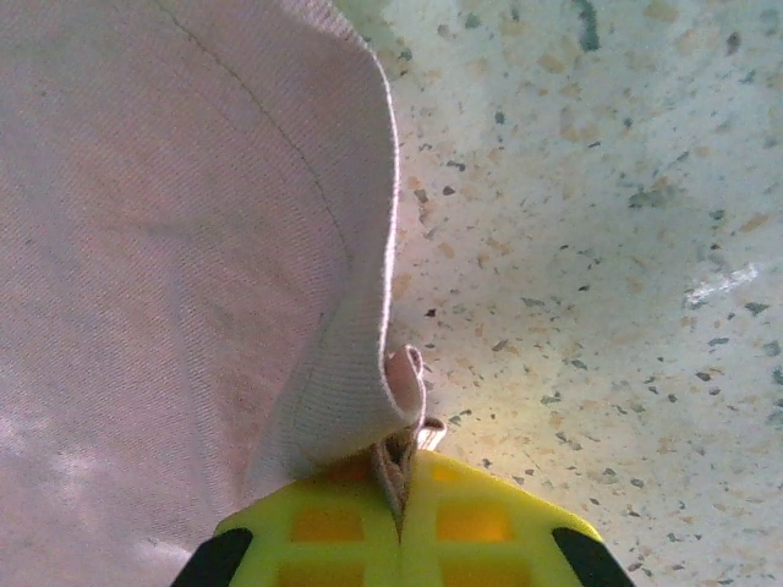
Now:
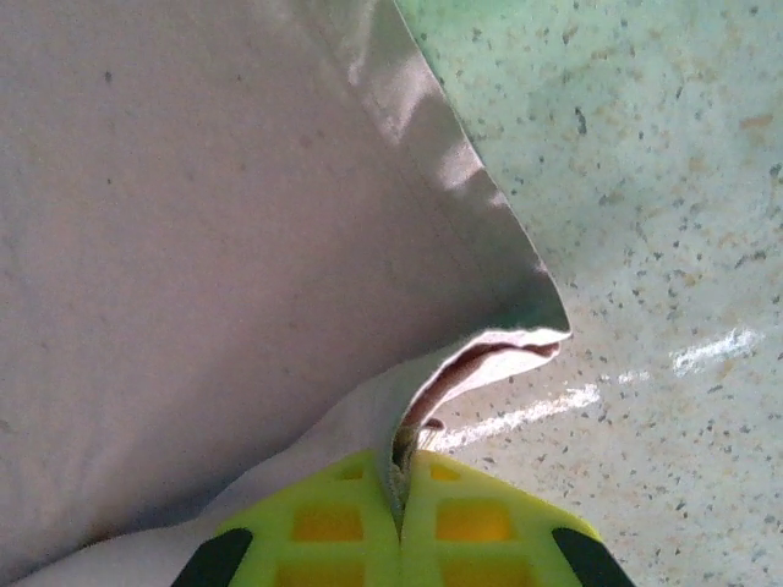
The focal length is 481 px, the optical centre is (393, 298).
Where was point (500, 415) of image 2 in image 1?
hidden
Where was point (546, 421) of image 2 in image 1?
hidden
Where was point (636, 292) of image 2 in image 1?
[705, 376]
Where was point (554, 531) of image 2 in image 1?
on the gripper
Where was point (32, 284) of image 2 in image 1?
out of view
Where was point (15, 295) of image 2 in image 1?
out of view
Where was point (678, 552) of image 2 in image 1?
out of view
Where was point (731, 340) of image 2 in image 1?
out of view
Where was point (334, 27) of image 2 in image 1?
out of view
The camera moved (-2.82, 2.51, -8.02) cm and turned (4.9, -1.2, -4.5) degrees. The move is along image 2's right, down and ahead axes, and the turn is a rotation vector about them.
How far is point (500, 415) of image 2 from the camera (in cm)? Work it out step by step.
Match in image 1: hidden, so can't triangulate
Depth by eye: about 18.6 cm
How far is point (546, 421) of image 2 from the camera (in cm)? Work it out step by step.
Match in image 1: hidden, so can't triangulate
Depth by eye: about 18.1 cm
